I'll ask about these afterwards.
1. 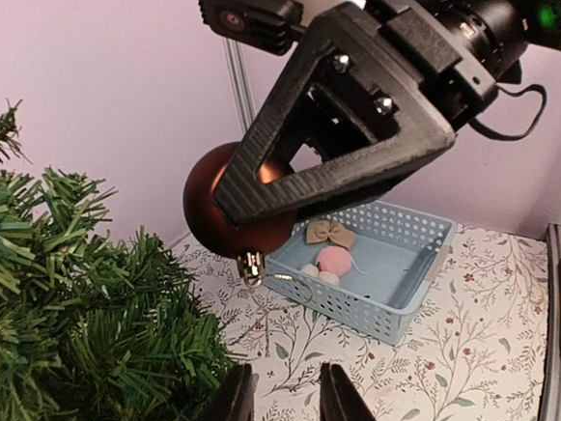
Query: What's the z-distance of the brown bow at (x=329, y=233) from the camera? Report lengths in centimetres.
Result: about 61.0 centimeters
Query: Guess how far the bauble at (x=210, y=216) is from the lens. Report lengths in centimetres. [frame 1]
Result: about 11.8 centimeters
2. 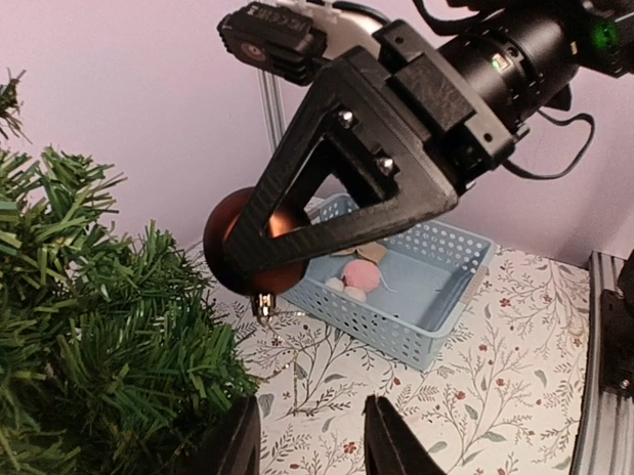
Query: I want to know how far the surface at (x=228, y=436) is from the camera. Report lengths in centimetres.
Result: about 7.1 centimeters
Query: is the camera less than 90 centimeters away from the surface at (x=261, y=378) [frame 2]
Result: yes
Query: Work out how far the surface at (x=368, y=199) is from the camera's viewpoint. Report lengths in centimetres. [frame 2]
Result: about 16.0 centimeters
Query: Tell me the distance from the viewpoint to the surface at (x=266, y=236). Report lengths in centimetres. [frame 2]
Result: about 12.5 centimeters
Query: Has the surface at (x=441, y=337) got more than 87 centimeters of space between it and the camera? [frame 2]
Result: no
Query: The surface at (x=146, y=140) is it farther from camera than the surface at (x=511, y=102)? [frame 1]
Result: yes
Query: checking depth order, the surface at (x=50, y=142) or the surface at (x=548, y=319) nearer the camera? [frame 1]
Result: the surface at (x=548, y=319)
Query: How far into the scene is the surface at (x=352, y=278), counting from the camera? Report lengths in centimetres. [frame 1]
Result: about 51.8 centimeters
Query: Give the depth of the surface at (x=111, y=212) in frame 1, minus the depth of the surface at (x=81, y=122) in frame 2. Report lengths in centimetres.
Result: 13.6 centimeters
